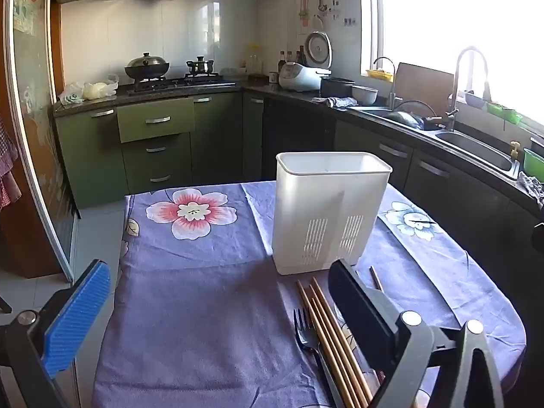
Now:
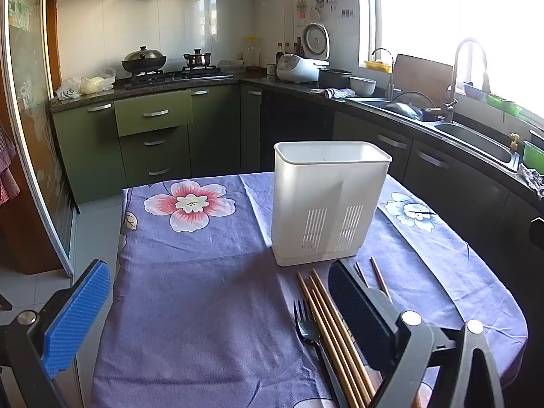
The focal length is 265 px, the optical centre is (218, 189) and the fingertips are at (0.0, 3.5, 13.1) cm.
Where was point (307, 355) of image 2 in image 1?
[307, 362]
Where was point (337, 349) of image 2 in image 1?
[336, 357]
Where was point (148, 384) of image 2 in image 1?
[149, 389]
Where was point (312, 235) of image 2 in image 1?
[313, 245]
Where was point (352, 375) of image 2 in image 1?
[351, 382]
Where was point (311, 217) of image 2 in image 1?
[312, 226]
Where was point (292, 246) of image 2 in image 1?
[293, 255]
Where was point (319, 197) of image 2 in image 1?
[320, 207]
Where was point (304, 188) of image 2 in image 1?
[305, 198]
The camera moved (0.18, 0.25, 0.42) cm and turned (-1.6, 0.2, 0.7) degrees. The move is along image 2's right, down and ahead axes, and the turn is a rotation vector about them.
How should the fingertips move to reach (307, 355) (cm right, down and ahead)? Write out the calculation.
Same point in image 1: (307, 362)
Lens distortion: too large to triangulate
Depth by eye ≈ 22.7 cm
Right of the camera ≈ 9.4 cm
Down from the camera ≈ 17.4 cm
From the fingertips = (right, down, depth) - fingertips = (9.4, 17.4, 22.7) - (0.0, 3.5, 13.1) = (9.4, 13.9, 9.6) cm
Is that point where the fingertips would close? no
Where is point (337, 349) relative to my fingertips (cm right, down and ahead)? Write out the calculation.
Same point in image 1: (336, 357)
Lens distortion: too large to triangulate
Depth by eye ≈ 22.6 cm
Right of the camera ≈ 12.8 cm
Down from the camera ≈ 17.3 cm
From the fingertips = (right, down, depth) - fingertips = (12.8, 17.3, 22.6) - (0.0, 3.5, 13.1) = (12.8, 13.8, 9.5) cm
Is that point where the fingertips would close? no
